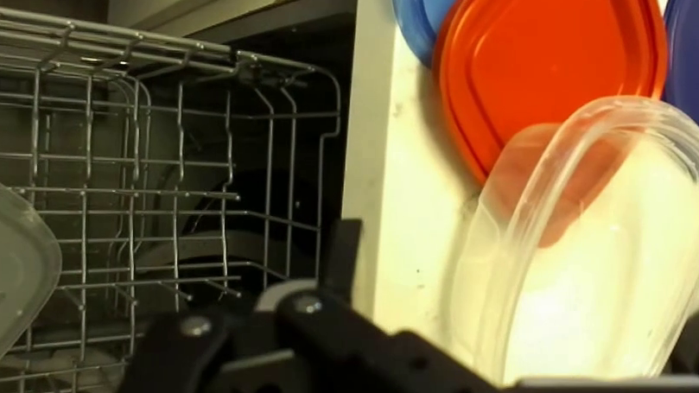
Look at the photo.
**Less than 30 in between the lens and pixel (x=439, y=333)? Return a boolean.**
True

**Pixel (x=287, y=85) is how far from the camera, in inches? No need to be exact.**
21 in

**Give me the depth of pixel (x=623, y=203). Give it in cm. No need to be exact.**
37 cm

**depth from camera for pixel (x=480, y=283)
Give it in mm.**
340 mm

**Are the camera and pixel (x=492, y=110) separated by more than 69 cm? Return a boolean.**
False

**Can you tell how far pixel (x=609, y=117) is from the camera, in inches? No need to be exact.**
11 in

